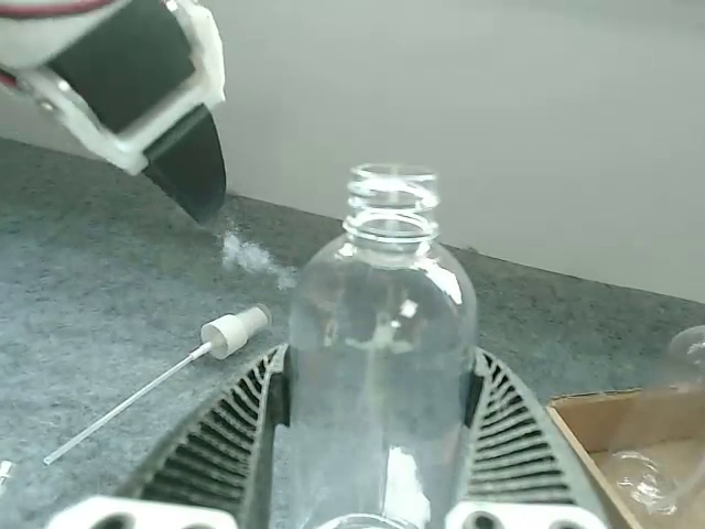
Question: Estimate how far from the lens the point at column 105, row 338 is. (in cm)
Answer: ~29.8 centimetres

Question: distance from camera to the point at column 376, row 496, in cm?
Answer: ~11.3 centimetres

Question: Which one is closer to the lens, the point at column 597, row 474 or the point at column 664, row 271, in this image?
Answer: the point at column 597, row 474

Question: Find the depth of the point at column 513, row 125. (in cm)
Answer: ~40.2 centimetres

